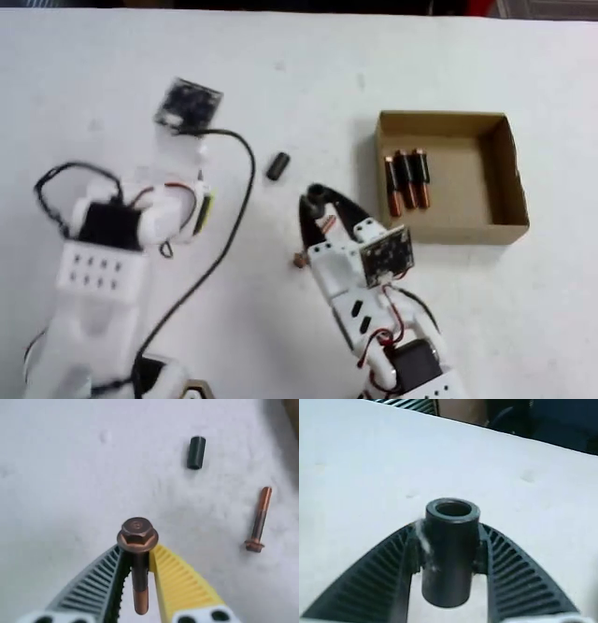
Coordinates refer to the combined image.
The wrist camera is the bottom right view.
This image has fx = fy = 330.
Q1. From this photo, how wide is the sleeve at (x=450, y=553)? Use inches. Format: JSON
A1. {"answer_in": 0.8}

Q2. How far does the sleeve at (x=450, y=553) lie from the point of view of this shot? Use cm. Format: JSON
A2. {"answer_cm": 11.8}

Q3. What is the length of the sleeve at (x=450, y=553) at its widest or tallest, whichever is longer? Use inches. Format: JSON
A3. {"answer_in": 1.6}

